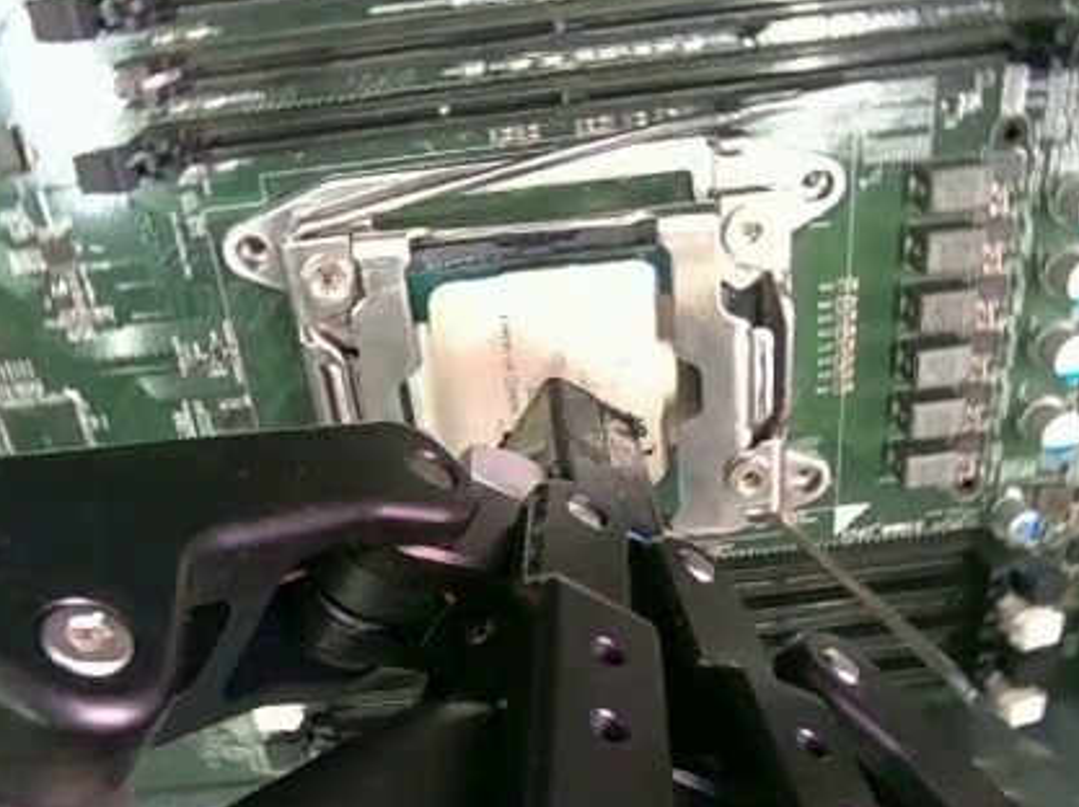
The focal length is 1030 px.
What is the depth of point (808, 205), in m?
0.171
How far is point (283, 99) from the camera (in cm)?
15.9
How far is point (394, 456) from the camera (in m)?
0.115
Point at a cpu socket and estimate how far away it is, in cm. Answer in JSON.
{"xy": [619, 267], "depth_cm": 16.8}
